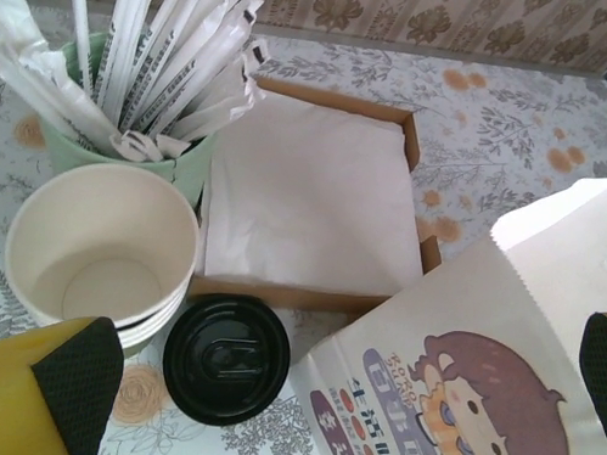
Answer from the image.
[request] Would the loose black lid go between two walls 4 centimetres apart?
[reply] no
